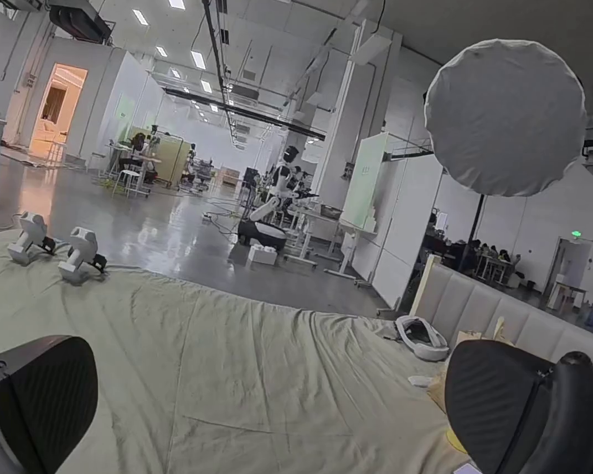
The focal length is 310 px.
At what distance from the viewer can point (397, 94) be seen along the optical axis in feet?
21.570

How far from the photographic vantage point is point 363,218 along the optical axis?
4370mm

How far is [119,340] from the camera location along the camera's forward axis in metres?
0.722

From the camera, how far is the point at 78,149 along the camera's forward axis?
5.743m

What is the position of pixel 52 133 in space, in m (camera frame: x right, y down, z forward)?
(-5.603, -2.202, 5.469)

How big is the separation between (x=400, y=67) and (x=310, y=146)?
9.690 ft

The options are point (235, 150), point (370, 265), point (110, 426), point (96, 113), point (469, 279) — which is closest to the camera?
point (110, 426)

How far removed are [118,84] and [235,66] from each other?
304.5 centimetres

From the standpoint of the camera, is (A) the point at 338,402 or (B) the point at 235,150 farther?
(B) the point at 235,150

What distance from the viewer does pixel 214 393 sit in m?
0.684

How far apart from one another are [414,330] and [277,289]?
1.961m

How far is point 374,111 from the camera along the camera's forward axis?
6.352 m

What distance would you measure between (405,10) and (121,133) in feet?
22.334

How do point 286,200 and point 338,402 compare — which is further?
point 286,200

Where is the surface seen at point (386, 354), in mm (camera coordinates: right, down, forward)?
(354, 470, 1174)

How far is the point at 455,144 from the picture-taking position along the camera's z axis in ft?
4.628

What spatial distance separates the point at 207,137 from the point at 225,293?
6665mm

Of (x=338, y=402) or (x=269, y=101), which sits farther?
(x=269, y=101)

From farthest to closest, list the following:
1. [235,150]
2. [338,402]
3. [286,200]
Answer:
[235,150]
[286,200]
[338,402]

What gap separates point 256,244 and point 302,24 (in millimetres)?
5613

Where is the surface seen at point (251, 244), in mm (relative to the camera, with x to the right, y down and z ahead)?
(-620, 106, 4346)

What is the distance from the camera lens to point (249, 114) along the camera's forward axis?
716.1cm

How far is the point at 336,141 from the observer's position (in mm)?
6278
